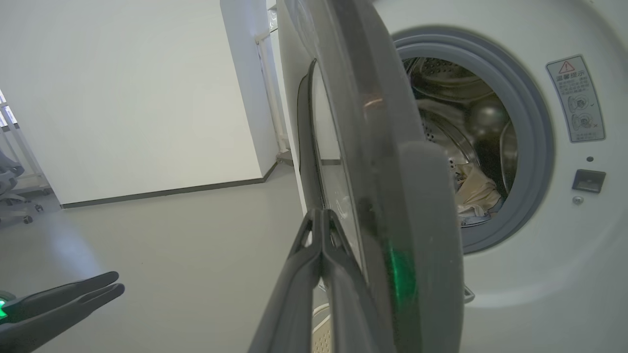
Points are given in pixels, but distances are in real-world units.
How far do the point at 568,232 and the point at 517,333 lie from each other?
15.8 cm

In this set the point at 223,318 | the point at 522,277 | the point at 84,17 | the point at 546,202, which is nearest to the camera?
the point at 546,202

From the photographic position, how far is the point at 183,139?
4.755 ft

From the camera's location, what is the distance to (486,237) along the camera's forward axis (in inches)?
12.08

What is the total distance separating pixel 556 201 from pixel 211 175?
1.564 meters

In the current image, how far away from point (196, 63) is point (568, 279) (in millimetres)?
1580

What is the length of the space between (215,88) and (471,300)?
1.437 metres

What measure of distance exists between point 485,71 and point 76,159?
2.217 meters

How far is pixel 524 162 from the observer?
0.812 feet

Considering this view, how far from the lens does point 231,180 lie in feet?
5.066

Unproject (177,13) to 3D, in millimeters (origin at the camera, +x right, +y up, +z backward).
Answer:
(-729, 866, -1251)

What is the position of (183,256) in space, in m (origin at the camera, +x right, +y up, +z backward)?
(-0.534, -0.334, -0.977)

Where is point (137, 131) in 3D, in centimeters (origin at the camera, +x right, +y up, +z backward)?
(-109.0, 27.3, -145.5)

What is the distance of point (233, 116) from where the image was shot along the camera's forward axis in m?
1.404

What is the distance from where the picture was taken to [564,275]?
246 millimetres

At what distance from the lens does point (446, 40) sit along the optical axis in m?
0.261

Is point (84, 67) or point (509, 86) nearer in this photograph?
point (509, 86)

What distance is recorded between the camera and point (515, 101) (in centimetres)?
23.5

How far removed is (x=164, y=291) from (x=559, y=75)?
107.2 cm

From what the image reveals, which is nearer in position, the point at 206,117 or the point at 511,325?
the point at 511,325

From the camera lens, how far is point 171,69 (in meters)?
1.313

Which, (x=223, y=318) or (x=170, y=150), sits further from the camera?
(x=170, y=150)

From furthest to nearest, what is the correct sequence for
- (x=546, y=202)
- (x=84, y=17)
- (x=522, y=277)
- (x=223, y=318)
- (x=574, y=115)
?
1. (x=84, y=17)
2. (x=223, y=318)
3. (x=522, y=277)
4. (x=546, y=202)
5. (x=574, y=115)
